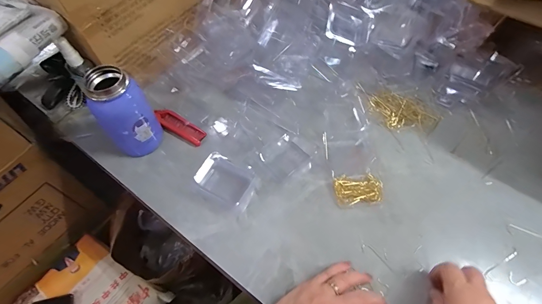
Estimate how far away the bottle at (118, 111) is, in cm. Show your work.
Edges: (92, 68), (152, 152)
Real size ≈ 15.5 cm
Size in the image = sqrt((152 - 92)^2 + (152 - 68)^2) = 103 px
Focal length ≈ 300 px
Depth = focal length * real size / size in the image = 300 * 15.5 / 103 = 45.1 cm
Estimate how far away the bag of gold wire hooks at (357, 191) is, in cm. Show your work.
Edges: (334, 191), (382, 187)
Real size ≈ 7.3 cm
Size in the image = sqrt((382 - 334)^2 + (191 - 187)^2) = 48 px
Depth = focal length * real size / size in the image = 300 * 7.3 / 48 = 45.6 cm
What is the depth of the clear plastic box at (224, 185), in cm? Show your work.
Edges: (199, 167), (252, 196)
Real size ≈ 9.1 cm
Size in the image = sqrt((252 - 199)^2 + (196 - 167)^2) = 60 px
Depth = focal length * real size / size in the image = 300 * 9.1 / 60 = 45.5 cm
